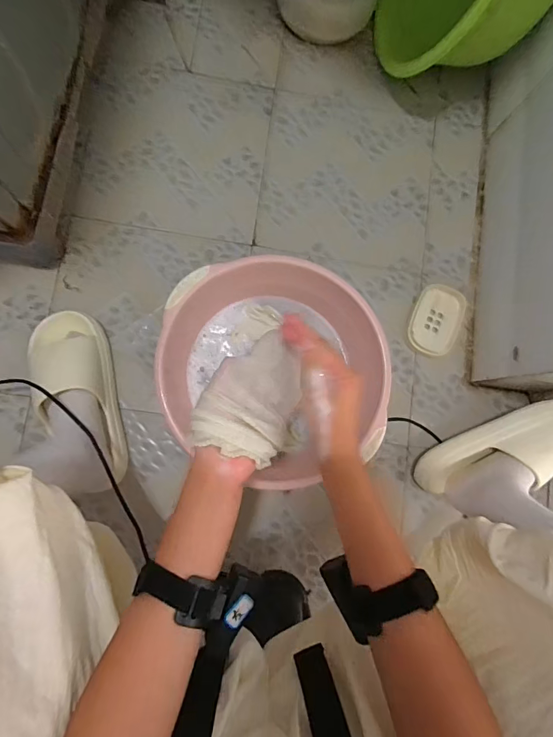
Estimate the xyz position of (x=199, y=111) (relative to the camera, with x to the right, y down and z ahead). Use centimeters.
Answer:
(-13.4, -44.4, 68.2)

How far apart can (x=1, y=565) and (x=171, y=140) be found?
65.6 cm

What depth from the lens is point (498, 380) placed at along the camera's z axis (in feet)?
1.96

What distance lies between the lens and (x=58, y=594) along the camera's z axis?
30.8 cm

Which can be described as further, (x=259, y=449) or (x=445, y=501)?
(x=445, y=501)

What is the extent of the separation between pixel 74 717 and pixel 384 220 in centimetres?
73.3

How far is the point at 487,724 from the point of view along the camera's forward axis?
0.26m

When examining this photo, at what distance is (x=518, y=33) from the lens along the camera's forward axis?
572 mm

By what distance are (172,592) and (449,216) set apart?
0.72 m

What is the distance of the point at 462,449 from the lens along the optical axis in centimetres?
59.7

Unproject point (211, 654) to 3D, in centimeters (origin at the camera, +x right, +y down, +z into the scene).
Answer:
(-6.0, 26.2, 36.2)

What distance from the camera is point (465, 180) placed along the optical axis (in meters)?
0.71

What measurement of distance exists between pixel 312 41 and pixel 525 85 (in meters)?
0.37

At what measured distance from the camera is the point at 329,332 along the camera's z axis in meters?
0.63

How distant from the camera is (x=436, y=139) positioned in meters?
0.71

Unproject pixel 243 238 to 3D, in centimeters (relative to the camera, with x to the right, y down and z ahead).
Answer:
(-5.7, -22.0, 67.0)

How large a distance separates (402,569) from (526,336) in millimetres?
400

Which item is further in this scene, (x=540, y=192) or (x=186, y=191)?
(x=186, y=191)

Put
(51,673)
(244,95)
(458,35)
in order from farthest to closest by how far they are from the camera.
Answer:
(244,95)
(458,35)
(51,673)

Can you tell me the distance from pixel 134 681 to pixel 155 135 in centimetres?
74.0

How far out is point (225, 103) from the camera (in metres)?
0.69

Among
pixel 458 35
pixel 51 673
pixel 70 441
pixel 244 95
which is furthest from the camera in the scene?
pixel 244 95

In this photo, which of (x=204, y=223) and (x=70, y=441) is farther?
(x=204, y=223)
